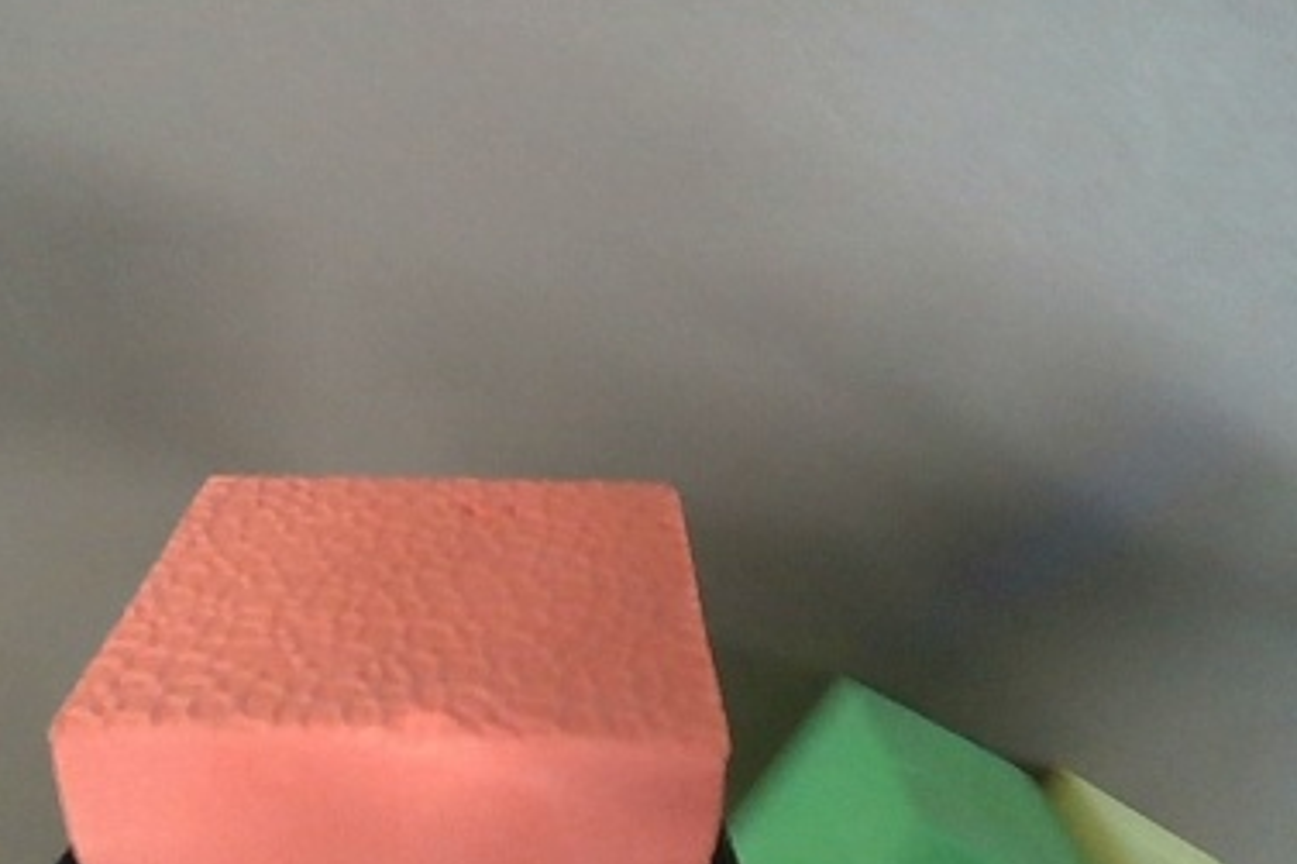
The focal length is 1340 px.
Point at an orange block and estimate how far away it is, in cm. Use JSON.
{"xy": [397, 734], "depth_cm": 12.0}
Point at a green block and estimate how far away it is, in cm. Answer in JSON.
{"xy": [885, 814], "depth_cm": 30.3}
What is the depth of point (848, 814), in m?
0.315
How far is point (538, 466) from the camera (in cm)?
32.9
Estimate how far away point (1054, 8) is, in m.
0.298
